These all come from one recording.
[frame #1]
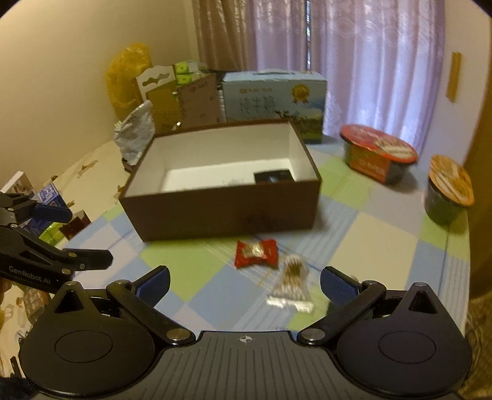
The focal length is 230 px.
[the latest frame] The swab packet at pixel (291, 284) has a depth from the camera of 32.5 centimetres.
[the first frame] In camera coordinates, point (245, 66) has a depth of 145.8 centimetres.
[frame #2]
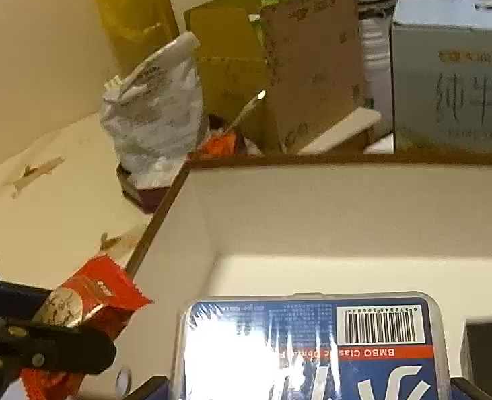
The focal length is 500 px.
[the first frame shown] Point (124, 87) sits 125.7 centimetres from the camera.
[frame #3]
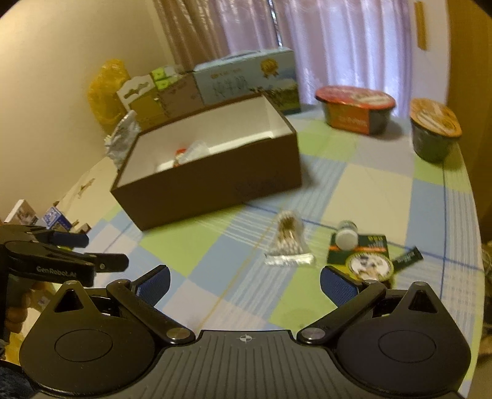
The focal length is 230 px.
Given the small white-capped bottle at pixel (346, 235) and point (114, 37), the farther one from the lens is point (114, 37).
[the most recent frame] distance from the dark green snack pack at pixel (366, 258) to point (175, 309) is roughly 28.0 centimetres
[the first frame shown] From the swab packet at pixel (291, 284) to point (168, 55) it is 203.9 centimetres.
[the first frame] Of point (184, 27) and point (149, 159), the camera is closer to point (149, 159).
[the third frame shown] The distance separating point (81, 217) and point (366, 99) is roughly 141.3 centimetres.
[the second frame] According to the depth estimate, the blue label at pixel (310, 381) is 12.2 centimetres from the camera.
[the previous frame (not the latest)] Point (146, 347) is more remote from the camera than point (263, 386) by 24.1 centimetres.
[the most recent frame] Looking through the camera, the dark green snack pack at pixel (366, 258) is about 27.6 centimetres away.
